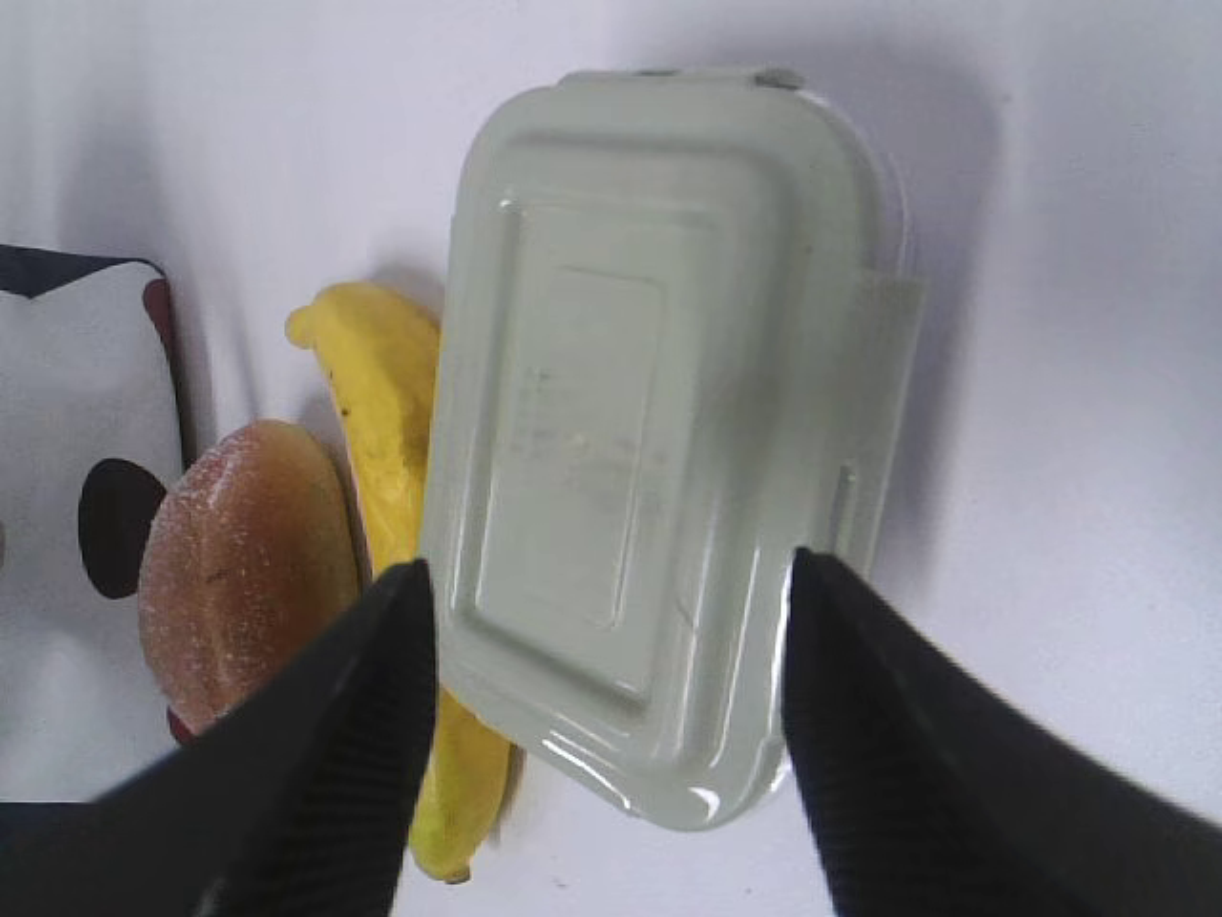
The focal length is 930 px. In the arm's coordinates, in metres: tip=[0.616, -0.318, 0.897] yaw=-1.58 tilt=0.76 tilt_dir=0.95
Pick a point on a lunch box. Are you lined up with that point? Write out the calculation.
Lunch box: at (650, 423)
Going straight down, the gripper lands at: (902, 529)
Gap right in the picture: about -0.026 m
Gap up in the picture: about 0.025 m
Picture right, in the arm's axes = (cos(yaw), sin(yaw)) = (cos(-1.58), sin(-1.58)) = (-0.009, -1.000)
Picture up, in the arm's axes = (-sin(yaw), cos(yaw)) = (1.000, -0.009)
Move = gap right * picture right + gap up * picture up = -0.026 * (-0.009, -1.000) + 0.025 * (1.000, -0.009) = (0.025, 0.026) m
Target = tip + move = (0.616, -0.318) + (0.025, 0.026) = (0.641, -0.292) m
Distance to move = sqrt(0.025^2 + 0.026^2) = 0.036 m
Lined up (within 0.02 m)? 0.036 >= 0.02, so no
